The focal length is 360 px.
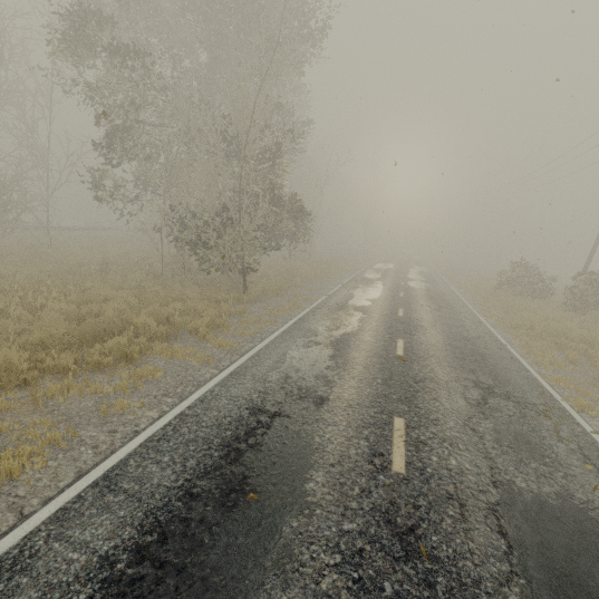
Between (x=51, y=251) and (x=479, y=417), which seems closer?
(x=479, y=417)

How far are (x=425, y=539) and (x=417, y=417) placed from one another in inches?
105

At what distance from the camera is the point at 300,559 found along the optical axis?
3.45 meters

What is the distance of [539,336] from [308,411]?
40.5 ft

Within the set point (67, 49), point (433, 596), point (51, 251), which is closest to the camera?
point (433, 596)

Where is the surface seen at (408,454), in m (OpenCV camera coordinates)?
(1.61, 2.27, 5.19)

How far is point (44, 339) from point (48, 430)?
11.2ft

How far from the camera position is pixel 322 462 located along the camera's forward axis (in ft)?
16.0

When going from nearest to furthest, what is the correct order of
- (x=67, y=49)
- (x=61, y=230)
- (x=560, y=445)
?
(x=560, y=445) → (x=67, y=49) → (x=61, y=230)

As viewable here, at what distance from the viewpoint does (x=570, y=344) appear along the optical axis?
1258cm

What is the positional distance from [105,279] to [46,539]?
1346 centimetres

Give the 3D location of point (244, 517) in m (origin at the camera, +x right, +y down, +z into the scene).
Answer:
(-0.58, 2.34, 3.92)

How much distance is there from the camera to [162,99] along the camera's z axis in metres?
15.4

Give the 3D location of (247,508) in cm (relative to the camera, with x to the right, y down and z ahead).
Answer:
(-57, 232, 404)

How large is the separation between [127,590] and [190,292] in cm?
1237

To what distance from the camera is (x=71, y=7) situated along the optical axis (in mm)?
11623

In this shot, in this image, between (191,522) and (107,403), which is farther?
(107,403)

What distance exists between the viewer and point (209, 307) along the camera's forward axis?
12.3 meters

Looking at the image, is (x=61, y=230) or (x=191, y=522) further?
(x=61, y=230)

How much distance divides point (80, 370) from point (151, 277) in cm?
979

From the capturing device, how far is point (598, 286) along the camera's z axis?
62.8ft

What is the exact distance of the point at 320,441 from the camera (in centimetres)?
537

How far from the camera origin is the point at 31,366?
743 cm
